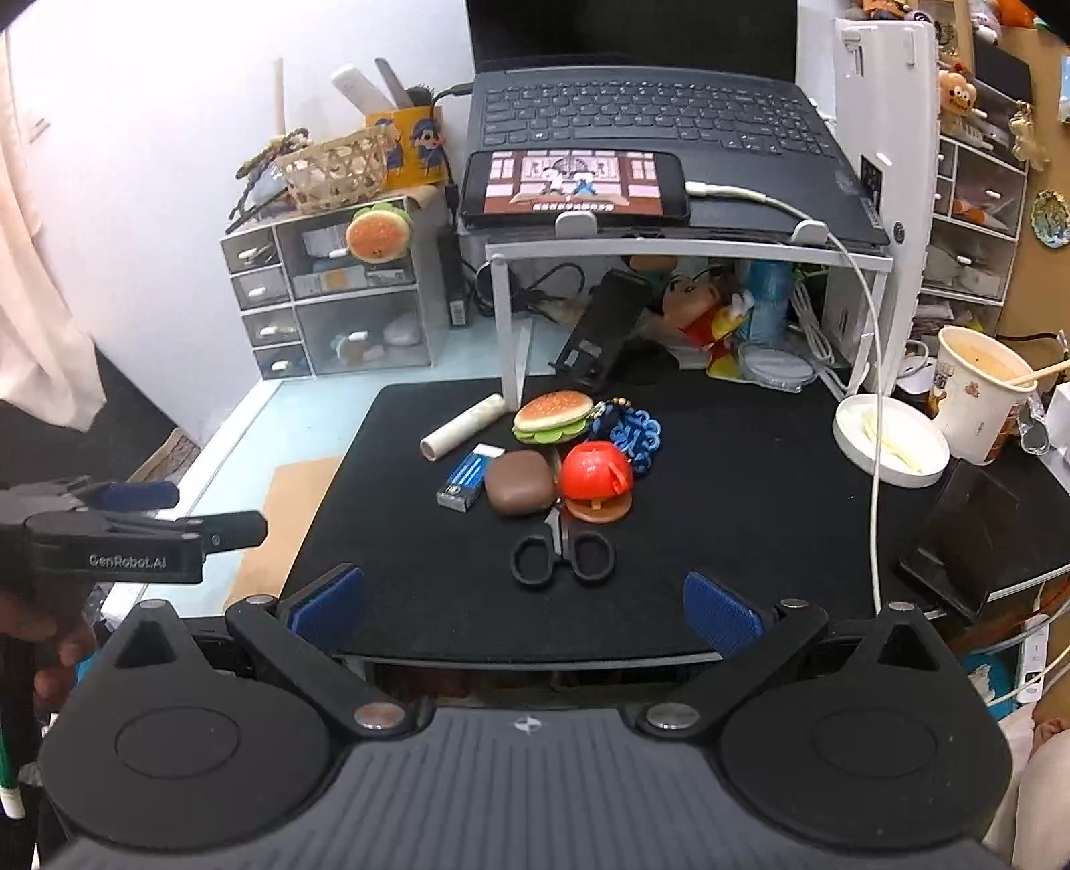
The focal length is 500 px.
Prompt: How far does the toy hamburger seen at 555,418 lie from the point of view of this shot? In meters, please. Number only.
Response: 0.363

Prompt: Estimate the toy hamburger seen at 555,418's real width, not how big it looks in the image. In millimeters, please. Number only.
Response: 59

